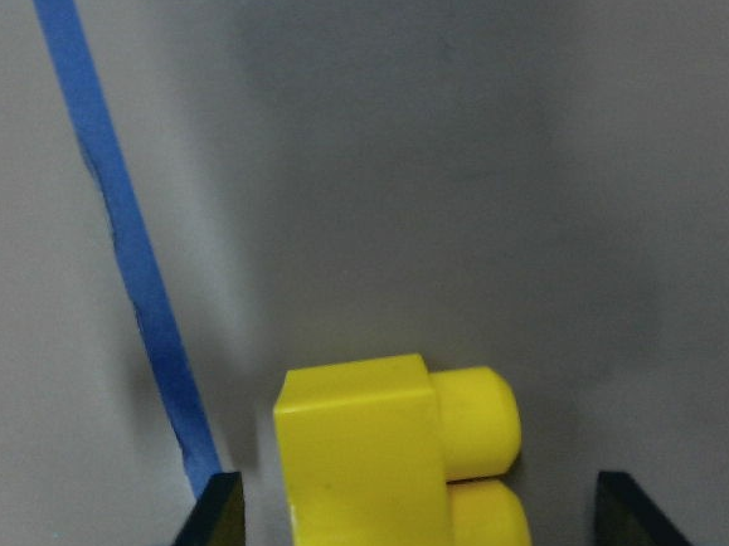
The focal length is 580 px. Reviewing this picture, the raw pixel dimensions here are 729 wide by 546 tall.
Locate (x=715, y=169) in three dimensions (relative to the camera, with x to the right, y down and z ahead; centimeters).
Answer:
(9.6, -2.8, 15.7)

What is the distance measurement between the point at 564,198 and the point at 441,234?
3.5cm

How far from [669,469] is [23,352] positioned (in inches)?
7.38

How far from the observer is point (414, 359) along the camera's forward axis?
0.157 metres

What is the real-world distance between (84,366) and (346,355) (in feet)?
0.239

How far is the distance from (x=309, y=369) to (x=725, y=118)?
13.2 centimetres

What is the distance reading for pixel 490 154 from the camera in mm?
157

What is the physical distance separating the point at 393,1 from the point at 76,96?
8.7 cm

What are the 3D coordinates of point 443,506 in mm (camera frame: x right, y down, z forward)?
(19, 55, 138)

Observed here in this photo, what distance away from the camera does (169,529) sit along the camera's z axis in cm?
17.1

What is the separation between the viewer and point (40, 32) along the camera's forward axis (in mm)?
153

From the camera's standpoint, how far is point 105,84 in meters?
0.154

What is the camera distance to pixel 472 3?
0.152 m

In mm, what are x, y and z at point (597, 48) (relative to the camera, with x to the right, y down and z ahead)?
(62, -60, 153)

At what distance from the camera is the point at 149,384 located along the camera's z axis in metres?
0.165

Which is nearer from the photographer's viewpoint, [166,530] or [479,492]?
[479,492]

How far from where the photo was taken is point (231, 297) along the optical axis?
0.162m

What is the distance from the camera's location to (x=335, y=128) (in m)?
0.156

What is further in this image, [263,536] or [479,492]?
[263,536]

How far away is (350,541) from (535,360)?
0.070 m
